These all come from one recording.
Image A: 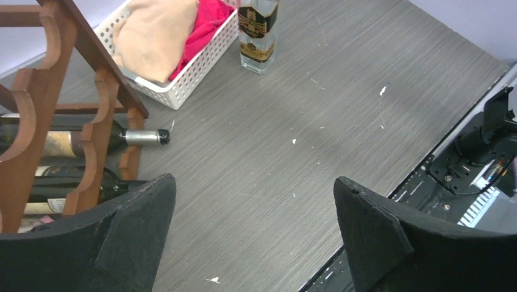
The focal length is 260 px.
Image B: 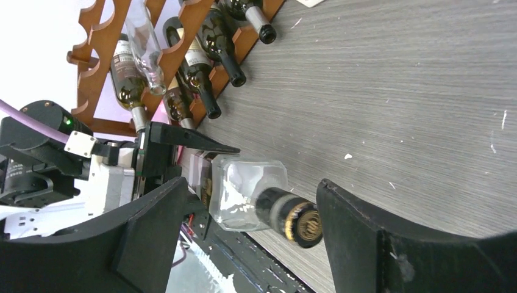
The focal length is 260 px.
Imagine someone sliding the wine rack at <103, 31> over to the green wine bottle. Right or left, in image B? right
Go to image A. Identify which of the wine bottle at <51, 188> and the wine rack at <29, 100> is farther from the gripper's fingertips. wine bottle
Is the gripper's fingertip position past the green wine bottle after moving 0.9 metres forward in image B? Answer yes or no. Yes.
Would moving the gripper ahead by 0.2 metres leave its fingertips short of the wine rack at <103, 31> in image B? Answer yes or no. Yes.
